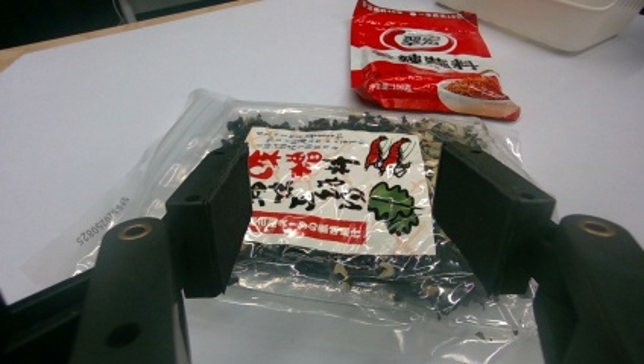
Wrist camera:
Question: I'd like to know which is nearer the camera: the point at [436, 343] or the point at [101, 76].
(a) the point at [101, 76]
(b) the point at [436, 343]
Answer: b

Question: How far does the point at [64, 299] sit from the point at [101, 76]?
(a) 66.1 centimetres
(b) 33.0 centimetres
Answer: b

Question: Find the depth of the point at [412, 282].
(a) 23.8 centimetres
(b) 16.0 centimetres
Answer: b

